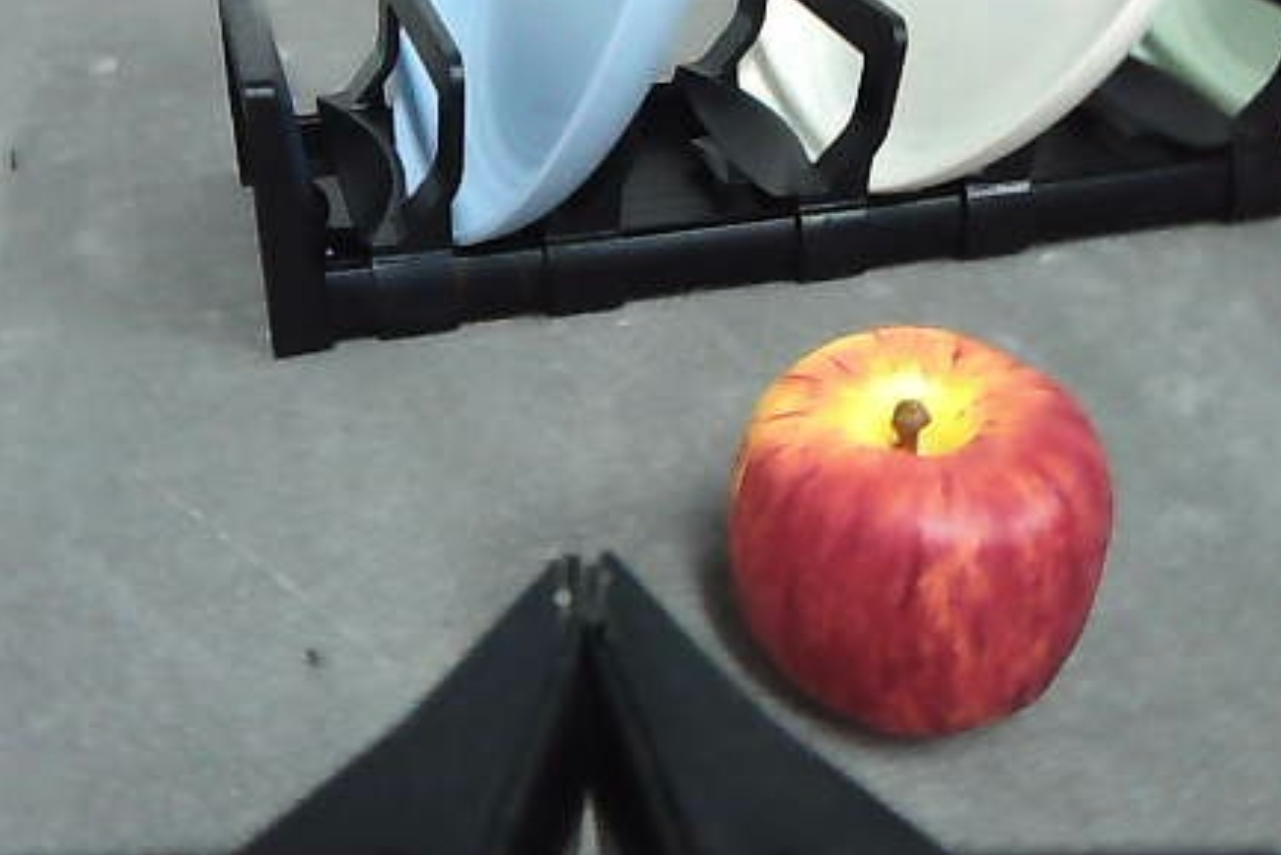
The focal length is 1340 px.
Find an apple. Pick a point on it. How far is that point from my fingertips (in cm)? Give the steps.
Where the fingertips would meet: pixel (595, 649), depth: about 12.3 cm
Apple: pixel (921, 525), depth: about 23.4 cm
Forward = object depth - fingertip depth = 23.4 - 12.3 = 11.1 cm
Right of the fingertips: about 5.8 cm
Down from the fingertips: about 0.5 cm
Total distance = sqrt(forward^2 + right^2 + down^2) = sqrt(11.1^2 + 5.8^2 + 0.5^2) = 12.5 cm
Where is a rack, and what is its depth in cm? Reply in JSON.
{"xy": [711, 199], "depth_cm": 44.6}
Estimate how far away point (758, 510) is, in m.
0.25
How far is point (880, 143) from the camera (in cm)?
40.5
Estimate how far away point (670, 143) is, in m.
0.48
